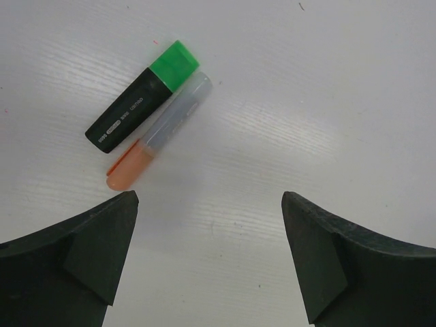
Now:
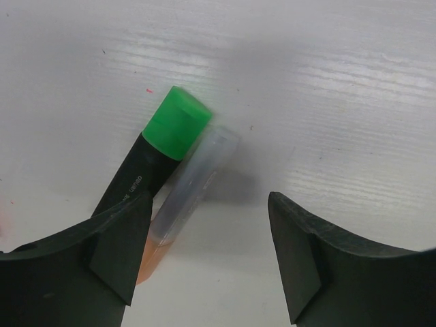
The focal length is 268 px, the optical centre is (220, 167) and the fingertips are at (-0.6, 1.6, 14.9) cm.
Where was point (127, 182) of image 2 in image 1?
[130, 101]
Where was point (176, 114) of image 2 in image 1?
[178, 57]
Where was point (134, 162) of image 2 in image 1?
[139, 86]
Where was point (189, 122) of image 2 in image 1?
[186, 64]
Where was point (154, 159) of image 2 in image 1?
[156, 85]
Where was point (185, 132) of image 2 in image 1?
[182, 71]
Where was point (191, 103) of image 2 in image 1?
[188, 52]
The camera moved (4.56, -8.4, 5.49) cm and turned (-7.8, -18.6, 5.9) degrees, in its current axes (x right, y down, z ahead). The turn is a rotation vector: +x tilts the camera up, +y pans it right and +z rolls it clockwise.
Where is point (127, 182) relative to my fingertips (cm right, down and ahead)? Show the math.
In image 1: (130, 101)
Lens distortion: small
Corrected for the turn = (130, 101) rotated by (7.8, 18.6, -5.9) degrees = (210, 71)
Parallax in y = 71 − 182 = -111 px
Pixels from centre = 71 − 167 = -96 px
Depth = (focal length × move down − pixels from centre × move ahead) / parallax = (268 × (-8.4) − (-96) × 5.49) / (-111) = (-2251.2 − (-527.04)) / (-111) = -1724.16 / (-111) = 15.5 cm
Right of the camera = (x − centre x) × depth / focal length = (127 − 220) × 15.5 / 268 = -5.4 cm
Down from the camera = (y − centre y) × depth / focal length = (182 − 167) × 15.5 / 268 = 0.9 cm
Offset = (right, down, depth) − fingertips = (-5.4, 0.9, 15.5) − (-0.6, 1.6, 14.9) = (-4.8, -0.7, 0.6) cm
Between the fingers? maybe
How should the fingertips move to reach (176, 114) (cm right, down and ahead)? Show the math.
In image 1: (178, 57)
Lens distortion: small
Corrected for the turn = (178, 57) rotated by (7.8, 18.6, -5.9) degrees = (252, 13)
Parallax in y = 13 − 114 = -101 px
Pixels from centre = 13 − 167 = -154 px
Depth = (focal length × move down − pixels from centre × move ahead) / parallax = (268 × (-8.4) − (-154) × 5.49) / (-101) = (-2251.2 − (-845.46)) / (-101) = -1405.74 / (-101) = 13.9 cm
Right of the camera = (x − centre x) × depth / focal length = (176 − 220) × 13.9 / 268 = -2.3 cm
Down from the camera = (y − centre y) × depth / focal length = (114 − 167) × 13.9 / 268 = -2.7 cm
Offset = (right, down, depth) − fingertips = (-2.3, -2.7, 13.9) − (-0.6, 1.6, 14.9) = (-1.7, -4.3, -1.0) cm
Between the fingers? no
